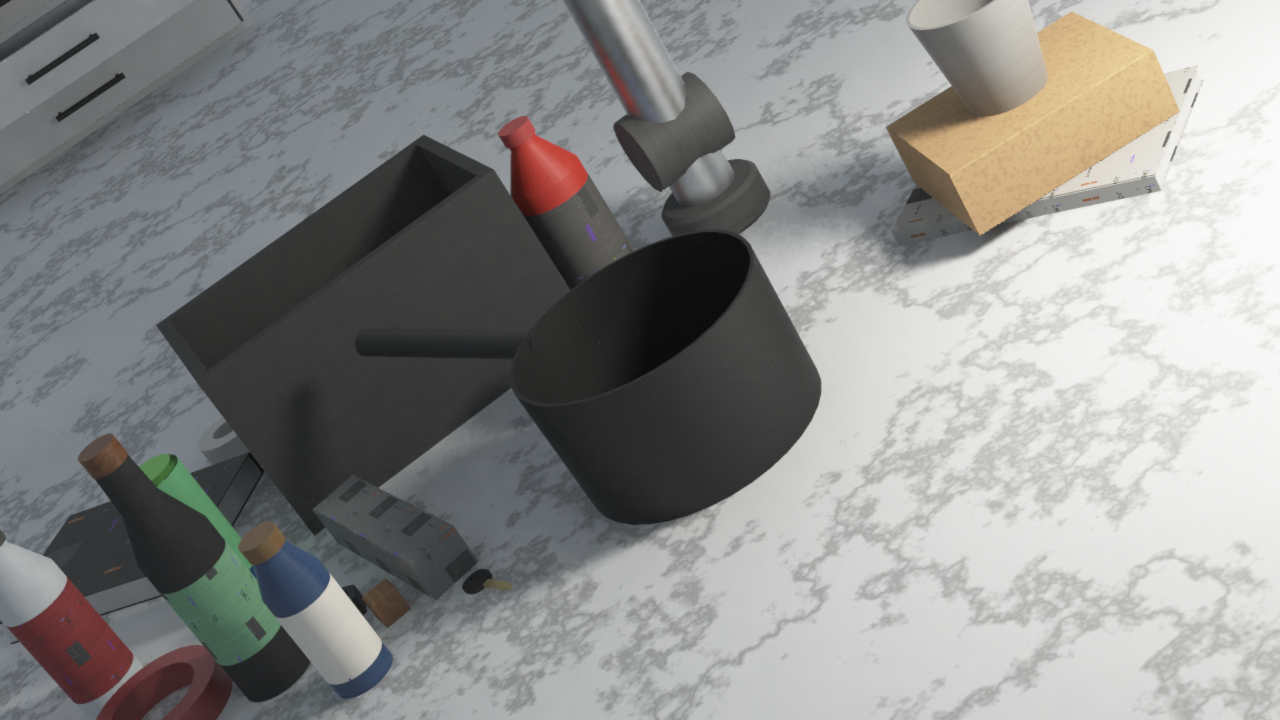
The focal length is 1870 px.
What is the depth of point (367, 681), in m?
1.335
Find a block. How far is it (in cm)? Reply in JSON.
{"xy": [386, 603], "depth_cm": 138.9}
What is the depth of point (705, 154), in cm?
162.3
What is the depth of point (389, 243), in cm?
154.6
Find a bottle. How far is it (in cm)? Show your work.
Location: (561, 204)
Opposite edges: (524, 215), (588, 175)
Span in the image = √((588 − 524)² + (215 − 175)²) = 75 px
Physical span ≈ 6.6 cm
Distance = focal length × physical span / span in the image = 1870 × 6.6 / 75 = 164.6 cm
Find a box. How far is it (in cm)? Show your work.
Location: (396, 536)
Opposite edges: (378, 565), (413, 505)
Span in the image = √((413 − 378)² + (565 − 505)²) = 69 px
Physical span ≈ 5.4 cm
Distance = focal length × physical span / span in the image = 1870 × 5.4 / 69 = 146.3 cm
